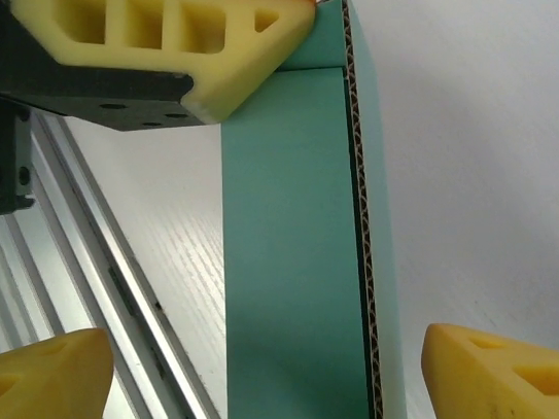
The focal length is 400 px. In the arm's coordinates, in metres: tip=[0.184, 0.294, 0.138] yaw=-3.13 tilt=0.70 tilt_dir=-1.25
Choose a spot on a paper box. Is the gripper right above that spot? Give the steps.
Paper box: at (280, 255)
Going straight down, the gripper lands at: (265, 345)
Error right in the image ≈ 0.005 m
Error up in the image ≈ 0.020 m
Image right, in the arm's axes = (cos(yaw), sin(yaw)) = (cos(-3.13), sin(-3.13)) = (-1.000, -0.012)
Image up, in the arm's axes = (-sin(yaw), cos(yaw)) = (0.012, -1.000)
Move = error right × image right + error up × image up = 0.005 × (-1.000, -0.012) + 0.020 × (0.012, -1.000) = (-0.005, -0.020) m
Target = tip + move = (0.184, 0.294) + (-0.005, -0.020) = (0.179, 0.274) m
Distance to move = √((-0.005)² + (-0.020)²) = 0.021 m
Lined up (within 0.02 m)? 0.021 ≥ 0.02, so no
